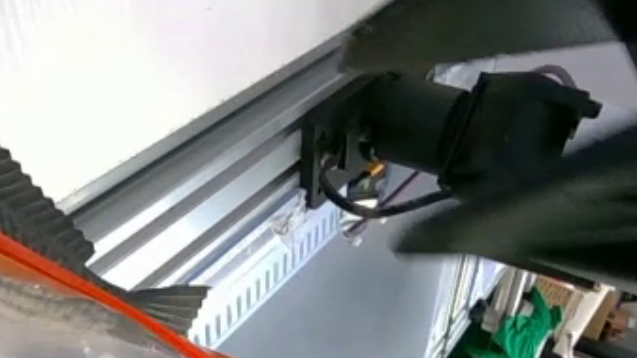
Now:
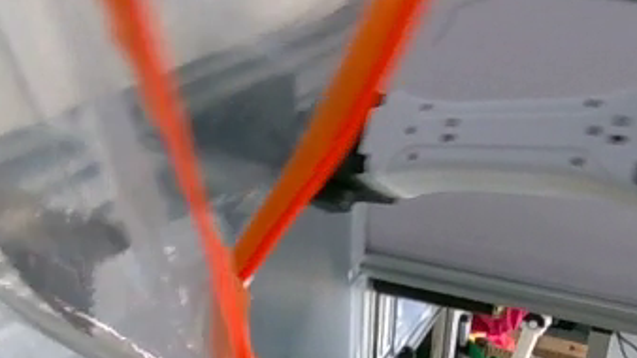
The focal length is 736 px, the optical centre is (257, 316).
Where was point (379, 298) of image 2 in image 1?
[465, 259]
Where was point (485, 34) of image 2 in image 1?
out of view
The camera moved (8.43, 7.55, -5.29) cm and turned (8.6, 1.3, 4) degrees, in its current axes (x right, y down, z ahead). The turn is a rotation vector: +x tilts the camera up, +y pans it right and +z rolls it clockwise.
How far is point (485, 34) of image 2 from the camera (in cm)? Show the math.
Same point in image 1: out of view, so can't triangulate
Depth ≈ 77.4 cm
